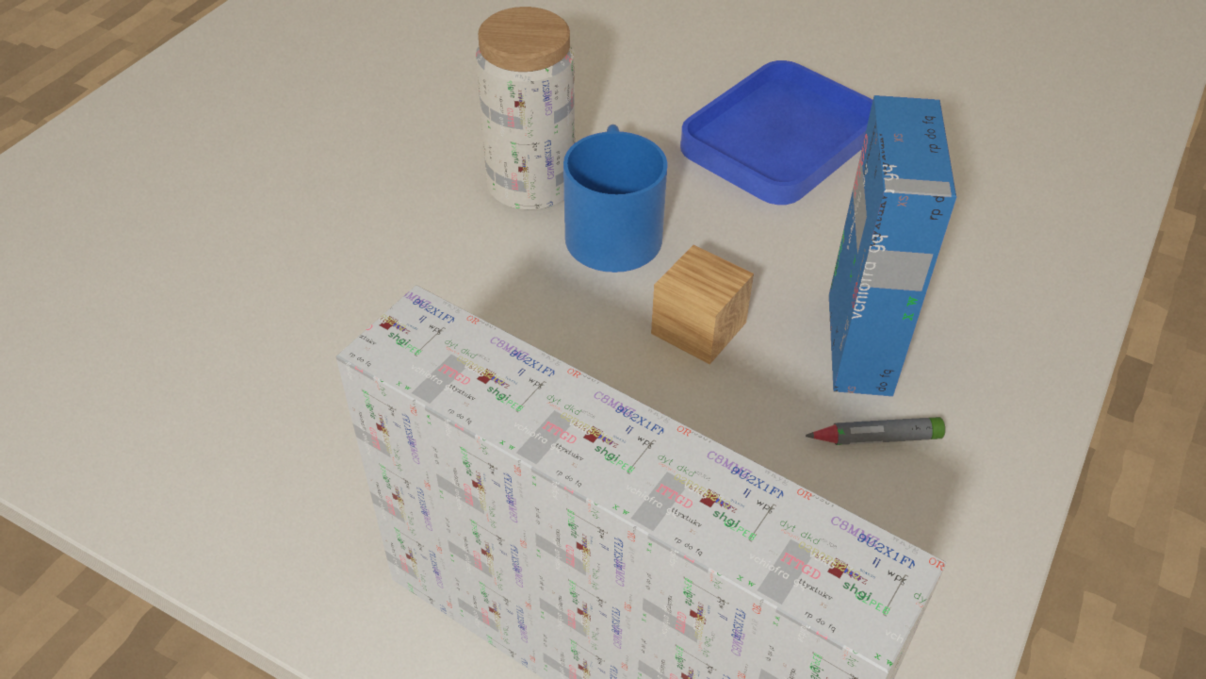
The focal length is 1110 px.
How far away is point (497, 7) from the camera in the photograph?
3.705 ft

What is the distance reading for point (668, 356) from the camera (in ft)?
2.668

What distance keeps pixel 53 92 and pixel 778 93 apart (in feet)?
6.687

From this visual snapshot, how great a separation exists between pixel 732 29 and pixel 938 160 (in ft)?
1.578

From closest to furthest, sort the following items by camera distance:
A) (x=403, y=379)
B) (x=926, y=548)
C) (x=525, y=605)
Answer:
1. (x=403, y=379)
2. (x=525, y=605)
3. (x=926, y=548)

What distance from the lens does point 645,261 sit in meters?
0.875

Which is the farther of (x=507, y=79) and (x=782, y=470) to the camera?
(x=507, y=79)

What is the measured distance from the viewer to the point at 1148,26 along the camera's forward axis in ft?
3.663

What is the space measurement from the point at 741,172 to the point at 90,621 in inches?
48.43

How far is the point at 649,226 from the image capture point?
2.789ft

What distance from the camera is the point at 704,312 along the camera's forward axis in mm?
775

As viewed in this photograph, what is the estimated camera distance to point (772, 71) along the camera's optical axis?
103.5cm

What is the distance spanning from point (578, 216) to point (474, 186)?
136 mm

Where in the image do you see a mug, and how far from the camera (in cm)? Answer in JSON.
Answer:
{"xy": [614, 218], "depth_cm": 83.0}

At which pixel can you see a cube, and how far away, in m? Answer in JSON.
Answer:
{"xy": [701, 304], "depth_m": 0.777}

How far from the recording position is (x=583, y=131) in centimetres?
99.2

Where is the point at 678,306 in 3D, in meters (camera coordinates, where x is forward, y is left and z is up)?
(0.789, -0.054, 0.023)

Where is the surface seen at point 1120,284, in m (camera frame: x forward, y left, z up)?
(0.868, -0.404, 0.043)

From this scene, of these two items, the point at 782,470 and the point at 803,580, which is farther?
the point at 782,470
